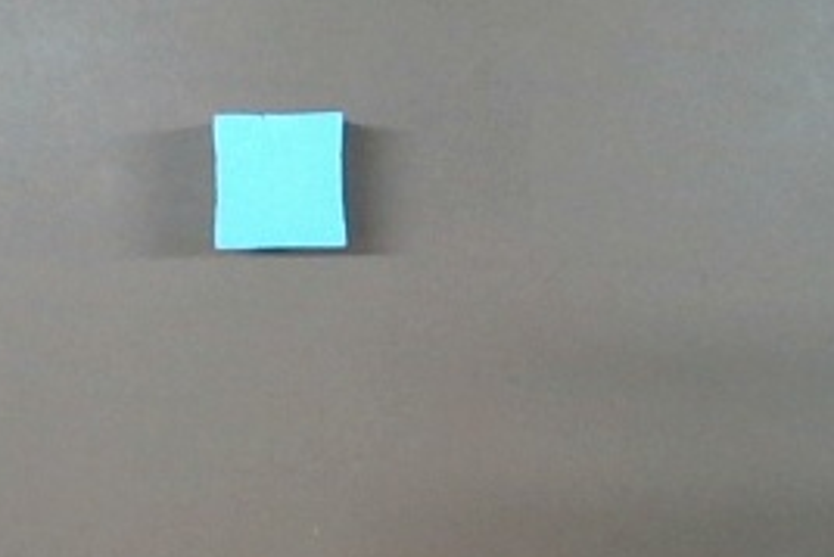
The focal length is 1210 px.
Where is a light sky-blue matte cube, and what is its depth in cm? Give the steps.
Pixel: (281, 163)
Endpoints: (278, 117), (281, 248)
Apparent span = √((281 - 278)² + (248 - 117)²) = 131 px
Physical span ≈ 5.8 cm
Depth = focal length · physical span / apparent span = 1210 · 5.8 / 131 = 53.6 cm
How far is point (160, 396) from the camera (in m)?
0.620
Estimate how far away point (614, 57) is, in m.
0.587
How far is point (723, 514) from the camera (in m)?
0.619
